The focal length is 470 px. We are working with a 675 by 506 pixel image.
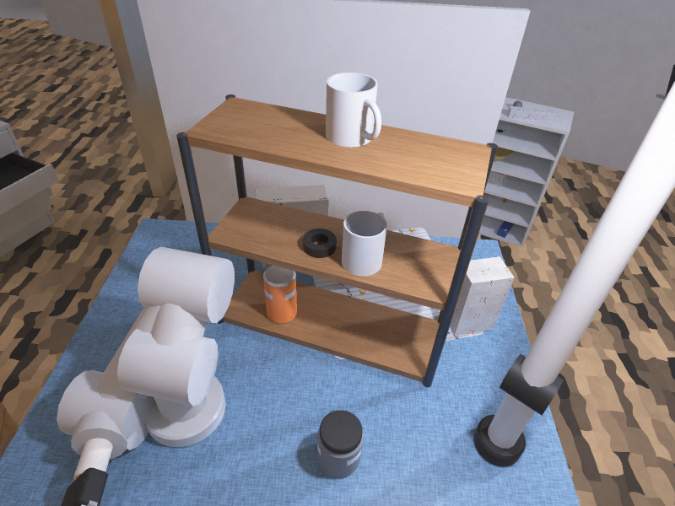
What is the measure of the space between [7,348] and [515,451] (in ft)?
6.600

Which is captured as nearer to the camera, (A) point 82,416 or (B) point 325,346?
(A) point 82,416

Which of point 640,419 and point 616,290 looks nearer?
point 640,419

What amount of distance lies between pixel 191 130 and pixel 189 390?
1.333ft

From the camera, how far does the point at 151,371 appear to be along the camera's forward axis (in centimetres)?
71.6

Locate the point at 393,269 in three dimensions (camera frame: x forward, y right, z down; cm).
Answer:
(83.2, 10.0, 2.9)

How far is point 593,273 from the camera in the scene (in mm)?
555

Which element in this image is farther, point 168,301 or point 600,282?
point 168,301

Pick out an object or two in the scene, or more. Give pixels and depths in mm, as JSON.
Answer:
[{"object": "can", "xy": [280, 293], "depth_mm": 940}, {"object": "jar", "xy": [339, 444], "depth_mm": 730}, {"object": "mug", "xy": [352, 110], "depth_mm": 678}]

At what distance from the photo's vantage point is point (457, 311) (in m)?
0.988

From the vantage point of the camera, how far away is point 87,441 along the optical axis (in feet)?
2.413

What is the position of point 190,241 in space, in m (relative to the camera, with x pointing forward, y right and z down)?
(1.221, -0.386, -0.030)

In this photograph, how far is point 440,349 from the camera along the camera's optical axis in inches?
33.03

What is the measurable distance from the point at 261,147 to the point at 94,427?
50.9cm

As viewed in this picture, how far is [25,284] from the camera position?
2.189 m

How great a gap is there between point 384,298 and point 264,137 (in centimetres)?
51.5

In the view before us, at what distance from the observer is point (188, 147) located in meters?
0.736

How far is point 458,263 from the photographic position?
2.307 feet
